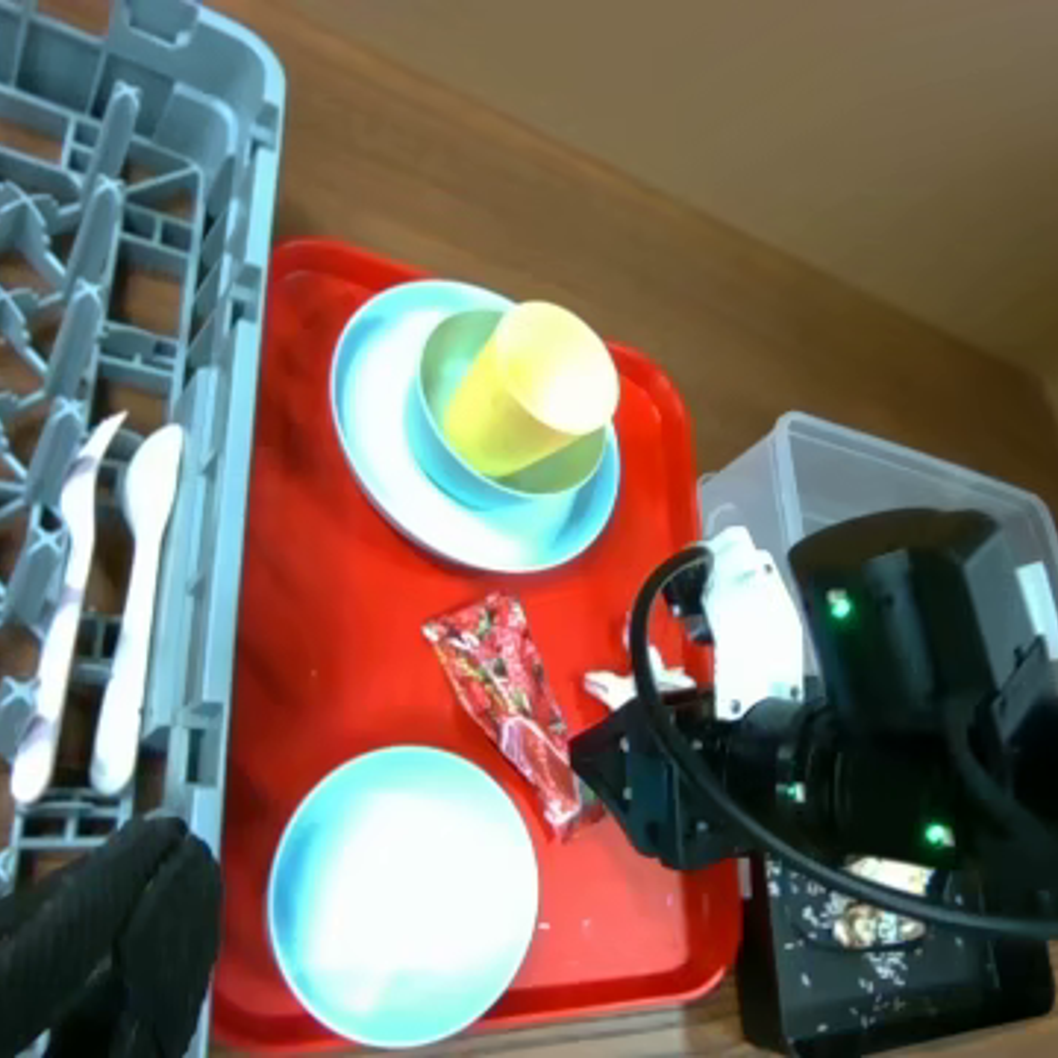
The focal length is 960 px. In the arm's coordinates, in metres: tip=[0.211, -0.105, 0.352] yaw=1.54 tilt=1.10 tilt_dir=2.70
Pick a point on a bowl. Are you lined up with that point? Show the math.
Bowl: pixel (401, 880)
Going straight down, the gripper lands at: (65, 991)
Offset right in the image ≈ 0.121 m
Offset up in the image ≈ 0.050 m
Image right, in the arm's axes = (cos(yaw), sin(yaw)) = (cos(1.54), sin(1.54)) = (0.031, 1.000)
Image up, in the arm's axes = (-sin(yaw), cos(yaw)) = (-1.000, 0.031)
Move = offset right × image right + offset up × image up = 0.121 × (0.031, 1.000) + 0.050 × (-1.000, 0.031) = (-0.046, 0.123) m
New position = tip + move = (0.211, -0.105) + (-0.046, 0.123) = (0.165, 0.018) m
Length of the move = √((-0.046)² + 0.123²) = 0.131 m
Lined up (within 0.02 m)? 0.131 ≥ 0.02, so no
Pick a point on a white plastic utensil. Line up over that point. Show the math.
White plastic utensil: pixel (154, 468)
Going straight down, the gripper lands at: (65, 991)
Offset right in the image ≈ -0.026 m (as if seen from straight overhead; perspective puts the point's pixel right of the landing spot)
Offset up in the image ≈ 0.196 m
Image right, in the arm's axes = (cos(yaw), sin(yaw)) = (cos(1.54), sin(1.54)) = (0.031, 1.000)
Image up, in the arm's axes = (-sin(yaw), cos(yaw)) = (-1.000, 0.031)
Move = offset right × image right + offset up × image up = -0.026 × (0.031, 1.000) + 0.196 × (-1.000, 0.031) = (-0.197, -0.020) m
New position = tip + move = (0.211, -0.105) + (-0.197, -0.020) = (0.014, -0.125) m
Length of the move = √((-0.197)² + (-0.020)²) = 0.198 m
Lined up before moving (within 0.02 m)? 0.198 ≥ 0.02, so no
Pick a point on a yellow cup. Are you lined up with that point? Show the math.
Yellow cup: pixel (539, 392)
Going straight down, the gripper lands at: (65, 991)
Offset right in the image ≈ 0.125 m
Offset up in the image ≈ 0.277 m
Image right, in the arm's axes = (cos(yaw), sin(yaw)) = (cos(1.54), sin(1.54)) = (0.031, 1.000)
Image up, in the arm's axes = (-sin(yaw), cos(yaw)) = (-1.000, 0.031)
Move = offset right × image right + offset up × image up = 0.125 × (0.031, 1.000) + 0.277 × (-1.000, 0.031) = (-0.273, 0.134) m
New position = tip + move = (0.211, -0.105) + (-0.273, 0.134) = (-0.062, 0.029) m
Length of the move = √((-0.273)² + 0.134²) = 0.304 m
Lined up (within 0.02 m)? 0.304 ≥ 0.02, so no
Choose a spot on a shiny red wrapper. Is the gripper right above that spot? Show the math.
Shiny red wrapper: pixel (480, 642)
Going straight down, the gripper lands at: (65, 991)
Offset right in the image ≈ 0.148 m
Offset up in the image ≈ 0.173 m
Image right, in the arm's axes = (cos(yaw), sin(yaw)) = (cos(1.54), sin(1.54)) = (0.031, 1.000)
Image up, in the arm's axes = (-sin(yaw), cos(yaw)) = (-1.000, 0.031)
Move = offset right × image right + offset up × image up = 0.148 × (0.031, 1.000) + 0.173 × (-1.000, 0.031) = (-0.168, 0.153) m
New position = tip + move = (0.211, -0.105) + (-0.168, 0.153) = (0.043, 0.048) m
Length of the move = √((-0.168)² + 0.153²) = 0.227 m
Lined up (within 0.02 m)? 0.227 ≥ 0.02, so no
